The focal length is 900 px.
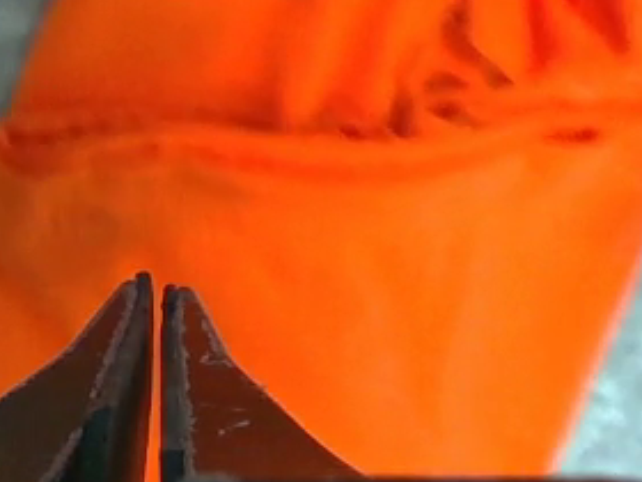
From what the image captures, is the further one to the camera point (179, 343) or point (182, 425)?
point (179, 343)

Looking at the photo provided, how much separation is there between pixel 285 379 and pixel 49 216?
0.254ft

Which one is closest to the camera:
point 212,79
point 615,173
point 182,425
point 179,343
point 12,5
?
point 182,425

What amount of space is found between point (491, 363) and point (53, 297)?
0.145 m

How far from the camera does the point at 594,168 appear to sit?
0.861 ft

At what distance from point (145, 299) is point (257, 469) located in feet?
0.200

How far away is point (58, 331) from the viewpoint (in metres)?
0.184

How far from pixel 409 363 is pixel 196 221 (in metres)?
0.082

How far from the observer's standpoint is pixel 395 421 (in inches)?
9.94

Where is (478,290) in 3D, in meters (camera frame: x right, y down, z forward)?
(0.042, 0.013, 0.255)

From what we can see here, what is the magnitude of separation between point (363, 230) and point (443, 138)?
0.029 meters

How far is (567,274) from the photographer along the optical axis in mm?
282

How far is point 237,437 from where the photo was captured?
8.5cm

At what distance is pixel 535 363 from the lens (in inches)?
11.54

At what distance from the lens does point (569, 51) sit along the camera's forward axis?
224mm

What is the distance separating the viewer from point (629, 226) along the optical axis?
289 millimetres

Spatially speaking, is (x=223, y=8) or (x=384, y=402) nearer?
(x=223, y=8)

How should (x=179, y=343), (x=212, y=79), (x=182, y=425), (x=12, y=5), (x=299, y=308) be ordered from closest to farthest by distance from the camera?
(x=182, y=425), (x=179, y=343), (x=12, y=5), (x=212, y=79), (x=299, y=308)

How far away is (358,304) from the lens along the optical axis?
0.735ft

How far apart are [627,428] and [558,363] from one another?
9.2 cm

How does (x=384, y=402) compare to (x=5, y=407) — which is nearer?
(x=5, y=407)

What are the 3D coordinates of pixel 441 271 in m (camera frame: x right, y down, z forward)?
(0.030, 0.008, 0.239)

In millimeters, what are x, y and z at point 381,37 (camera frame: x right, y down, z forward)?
(13, -45, 198)
